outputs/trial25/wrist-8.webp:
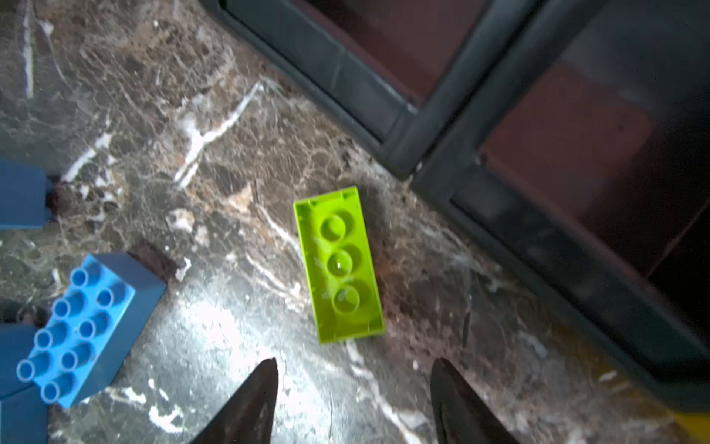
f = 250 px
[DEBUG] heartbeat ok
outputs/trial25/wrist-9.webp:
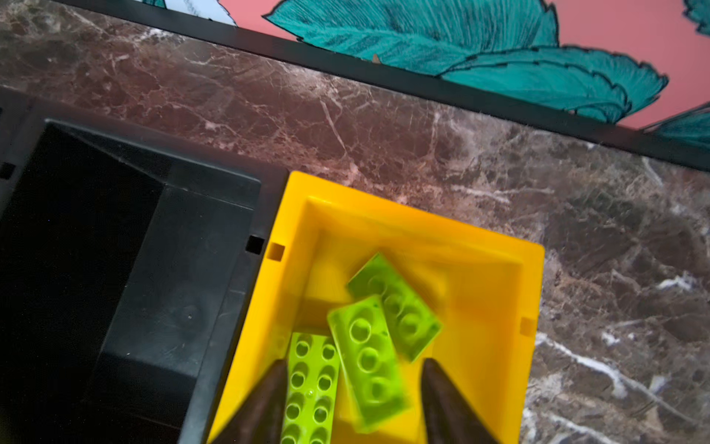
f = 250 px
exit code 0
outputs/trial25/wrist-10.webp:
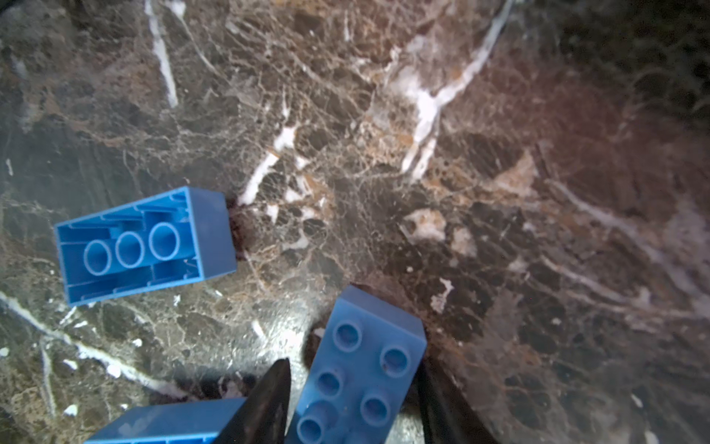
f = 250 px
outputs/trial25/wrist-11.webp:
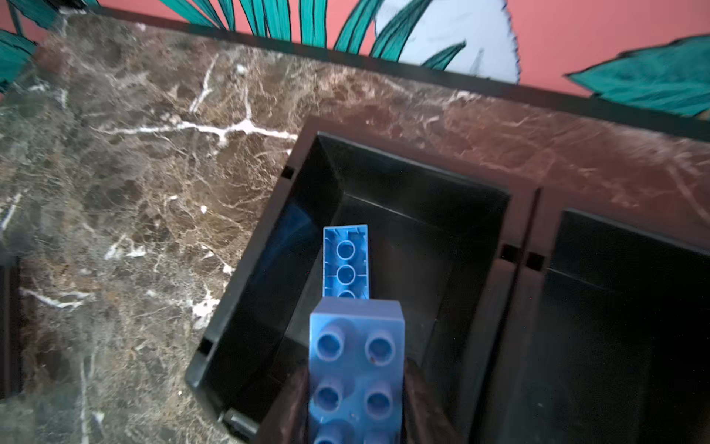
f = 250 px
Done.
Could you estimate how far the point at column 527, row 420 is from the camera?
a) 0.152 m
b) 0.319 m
a

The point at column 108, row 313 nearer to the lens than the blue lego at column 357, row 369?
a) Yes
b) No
b

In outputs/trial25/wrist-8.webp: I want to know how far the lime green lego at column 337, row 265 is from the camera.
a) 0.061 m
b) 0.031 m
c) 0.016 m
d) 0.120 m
d

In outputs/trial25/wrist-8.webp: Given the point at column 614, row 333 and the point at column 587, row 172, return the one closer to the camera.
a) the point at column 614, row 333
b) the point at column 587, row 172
a

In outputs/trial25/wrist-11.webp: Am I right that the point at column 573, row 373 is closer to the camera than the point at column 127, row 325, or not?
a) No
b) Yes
b

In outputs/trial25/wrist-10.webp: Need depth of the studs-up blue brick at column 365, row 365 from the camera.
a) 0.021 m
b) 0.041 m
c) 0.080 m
c

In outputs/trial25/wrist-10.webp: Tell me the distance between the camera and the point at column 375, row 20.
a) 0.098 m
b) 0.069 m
a

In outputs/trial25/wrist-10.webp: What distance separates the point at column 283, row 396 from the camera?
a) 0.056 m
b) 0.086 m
b

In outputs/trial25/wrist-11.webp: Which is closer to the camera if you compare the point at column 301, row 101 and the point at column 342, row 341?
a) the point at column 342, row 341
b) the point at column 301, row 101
a

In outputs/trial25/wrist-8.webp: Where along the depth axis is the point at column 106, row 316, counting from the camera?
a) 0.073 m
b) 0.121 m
b

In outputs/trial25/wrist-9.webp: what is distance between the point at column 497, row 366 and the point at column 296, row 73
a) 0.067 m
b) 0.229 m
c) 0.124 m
b

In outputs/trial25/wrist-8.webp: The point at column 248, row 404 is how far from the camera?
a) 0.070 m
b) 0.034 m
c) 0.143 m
a

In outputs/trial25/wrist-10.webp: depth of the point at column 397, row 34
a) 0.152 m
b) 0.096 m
b

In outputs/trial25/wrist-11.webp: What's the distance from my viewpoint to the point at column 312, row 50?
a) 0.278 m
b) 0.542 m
a

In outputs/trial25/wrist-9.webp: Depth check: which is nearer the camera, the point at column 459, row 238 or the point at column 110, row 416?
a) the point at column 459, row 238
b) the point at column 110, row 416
a

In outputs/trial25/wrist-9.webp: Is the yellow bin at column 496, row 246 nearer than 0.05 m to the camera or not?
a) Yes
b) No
b

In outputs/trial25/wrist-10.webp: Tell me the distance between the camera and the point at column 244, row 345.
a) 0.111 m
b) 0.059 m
a

